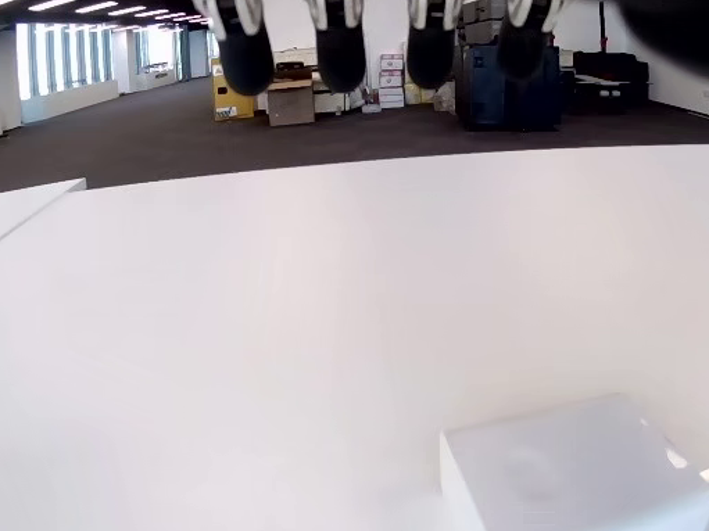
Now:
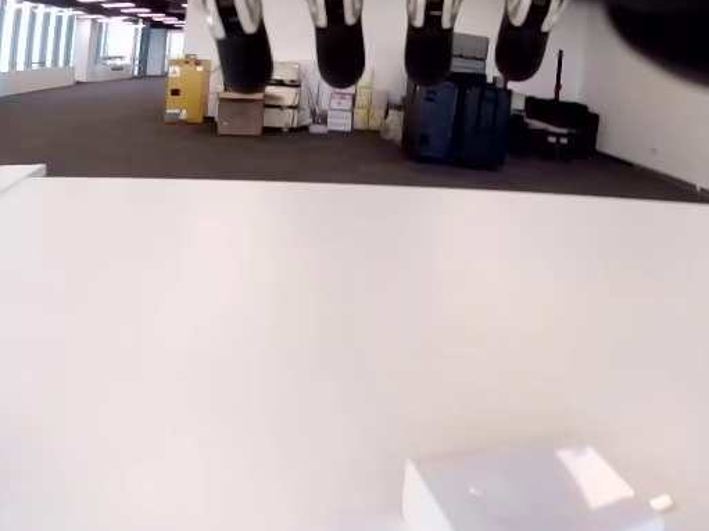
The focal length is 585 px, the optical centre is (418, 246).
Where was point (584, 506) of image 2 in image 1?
[627, 479]
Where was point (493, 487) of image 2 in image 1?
[526, 461]
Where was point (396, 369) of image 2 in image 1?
[439, 340]
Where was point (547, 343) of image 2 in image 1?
[598, 298]
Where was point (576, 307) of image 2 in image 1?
[629, 257]
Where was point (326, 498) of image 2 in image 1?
[361, 483]
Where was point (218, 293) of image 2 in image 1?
[258, 281]
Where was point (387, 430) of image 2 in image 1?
[428, 405]
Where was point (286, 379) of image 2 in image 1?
[324, 361]
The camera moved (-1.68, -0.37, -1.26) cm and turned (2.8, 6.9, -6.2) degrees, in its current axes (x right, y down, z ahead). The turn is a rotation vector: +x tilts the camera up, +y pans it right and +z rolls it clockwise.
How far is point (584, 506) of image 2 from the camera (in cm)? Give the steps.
Same point in image 1: (627, 479)
Lens distortion: too large to triangulate
Depth ≈ 14.7 cm
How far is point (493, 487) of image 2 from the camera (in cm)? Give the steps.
Same point in image 1: (526, 461)
Lens distortion: too large to triangulate
Depth ≈ 15.5 cm
